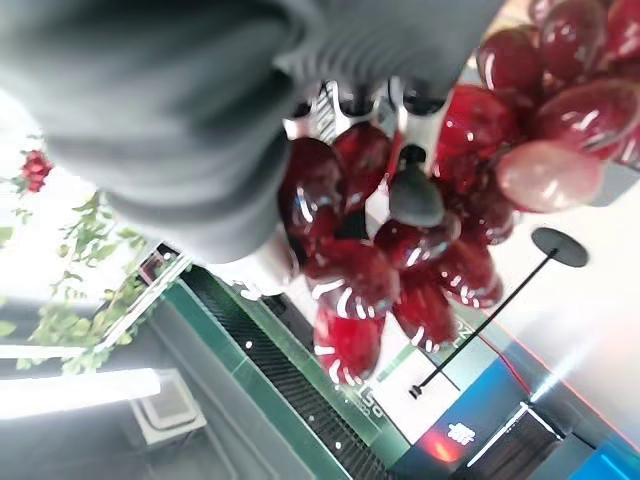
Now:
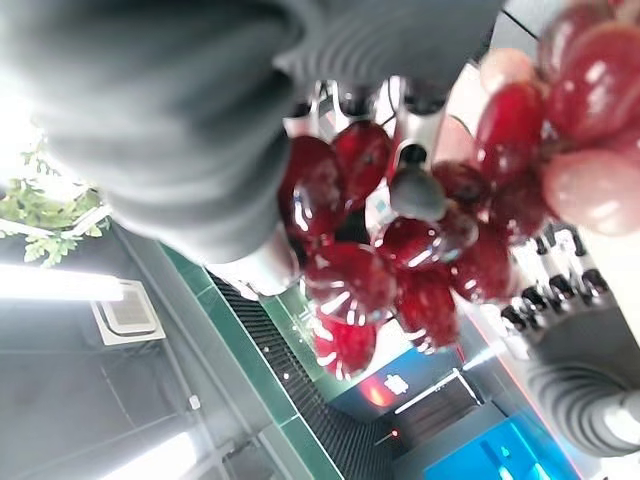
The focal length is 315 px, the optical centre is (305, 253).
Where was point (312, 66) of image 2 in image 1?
on the gripper
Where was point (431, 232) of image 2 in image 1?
moved
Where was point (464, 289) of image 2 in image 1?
moved
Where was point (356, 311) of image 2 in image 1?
moved
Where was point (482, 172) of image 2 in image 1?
moved
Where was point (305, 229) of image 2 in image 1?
moved
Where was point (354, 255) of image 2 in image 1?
moved
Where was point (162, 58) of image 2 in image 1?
on the gripper
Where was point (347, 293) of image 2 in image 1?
moved
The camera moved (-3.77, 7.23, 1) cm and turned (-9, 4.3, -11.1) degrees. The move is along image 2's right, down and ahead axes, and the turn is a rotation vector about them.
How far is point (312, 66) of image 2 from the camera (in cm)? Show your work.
In image 1: it moves with the camera, so can't triangulate
Depth by eye ≈ 6.2 cm
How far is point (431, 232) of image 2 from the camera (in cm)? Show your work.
In image 1: it moved, so can't triangulate
Depth by eye ≈ 11.5 cm
